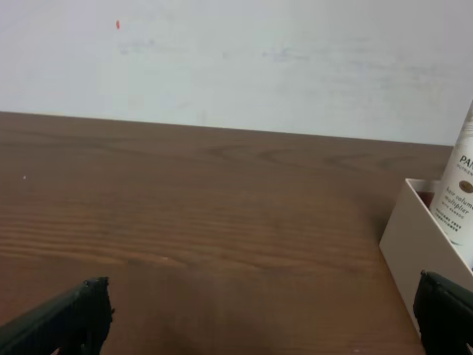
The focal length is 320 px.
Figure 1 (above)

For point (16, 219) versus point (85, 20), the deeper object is point (85, 20).
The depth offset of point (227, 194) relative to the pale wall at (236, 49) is -0.112 m.
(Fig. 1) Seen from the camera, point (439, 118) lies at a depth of 0.594 m.
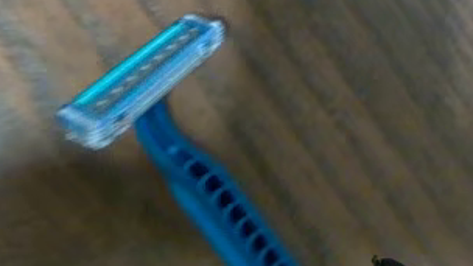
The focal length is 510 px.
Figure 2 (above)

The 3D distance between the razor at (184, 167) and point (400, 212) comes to 0.061 m.
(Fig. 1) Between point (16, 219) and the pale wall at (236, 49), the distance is 0.397 m.
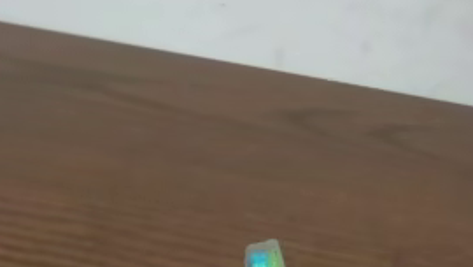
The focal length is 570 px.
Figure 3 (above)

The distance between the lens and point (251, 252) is 0.345 m.
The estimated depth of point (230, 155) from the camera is 0.463 m.
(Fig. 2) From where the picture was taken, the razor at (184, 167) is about 0.115 m away.
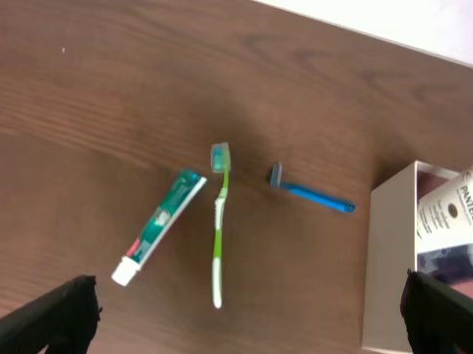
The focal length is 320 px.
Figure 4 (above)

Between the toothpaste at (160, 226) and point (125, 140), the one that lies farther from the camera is point (125, 140).
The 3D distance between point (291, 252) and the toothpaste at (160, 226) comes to 0.149 m.
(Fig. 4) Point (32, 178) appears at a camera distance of 0.355 m.
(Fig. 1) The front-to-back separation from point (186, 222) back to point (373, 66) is 0.170 m.
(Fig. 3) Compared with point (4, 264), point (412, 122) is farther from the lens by 0.205 m.
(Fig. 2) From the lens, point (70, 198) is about 0.113 m away.
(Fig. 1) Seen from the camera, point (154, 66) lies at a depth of 0.559 m.
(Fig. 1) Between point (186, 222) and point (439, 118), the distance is 0.527 m.
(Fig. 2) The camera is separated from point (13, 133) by 0.109 m.
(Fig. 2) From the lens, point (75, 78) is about 0.113 m away.
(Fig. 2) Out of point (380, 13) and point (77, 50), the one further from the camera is point (380, 13).
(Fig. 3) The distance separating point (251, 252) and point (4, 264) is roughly 0.139 m.
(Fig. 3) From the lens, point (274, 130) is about 0.504 m away.
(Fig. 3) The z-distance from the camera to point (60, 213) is 0.386 m.
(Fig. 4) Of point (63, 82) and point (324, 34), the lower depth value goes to point (63, 82).
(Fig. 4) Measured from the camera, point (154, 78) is 0.439 m away.
